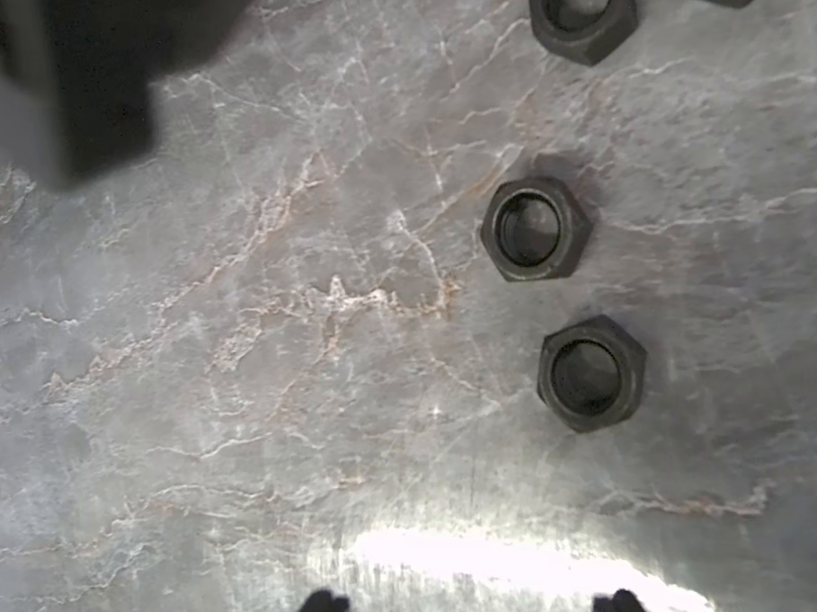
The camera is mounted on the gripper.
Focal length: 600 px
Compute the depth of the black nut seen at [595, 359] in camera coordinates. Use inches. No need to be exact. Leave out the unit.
5
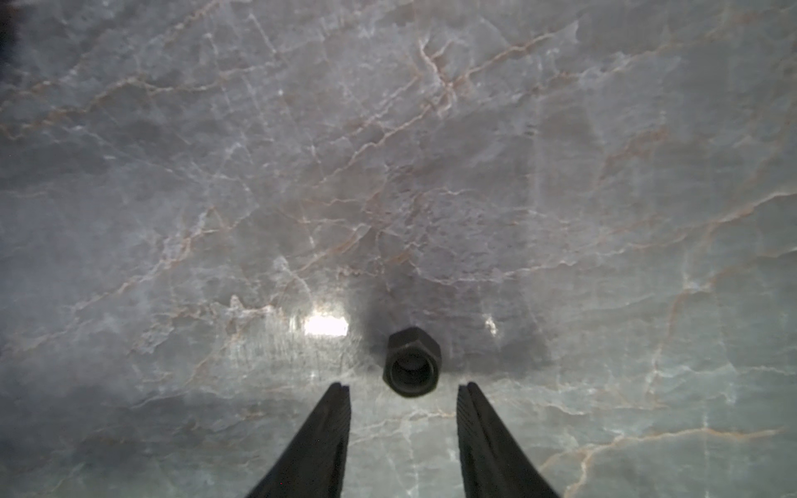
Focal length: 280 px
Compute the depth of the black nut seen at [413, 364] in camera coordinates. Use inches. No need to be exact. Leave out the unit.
4
